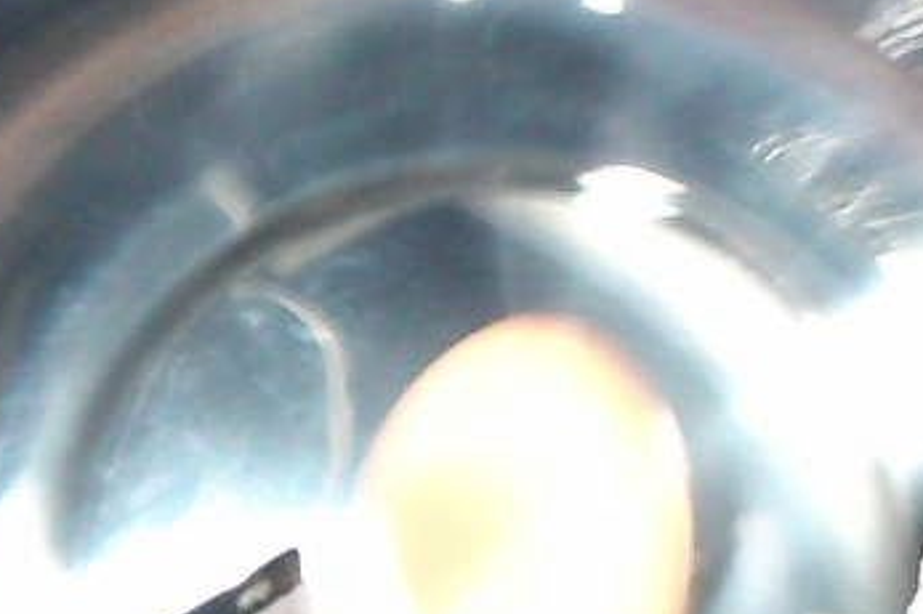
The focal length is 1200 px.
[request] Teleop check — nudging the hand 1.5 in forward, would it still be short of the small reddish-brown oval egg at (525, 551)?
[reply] Yes.
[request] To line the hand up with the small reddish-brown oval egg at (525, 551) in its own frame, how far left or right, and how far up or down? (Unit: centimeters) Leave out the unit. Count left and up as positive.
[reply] [1.6, -3.2]
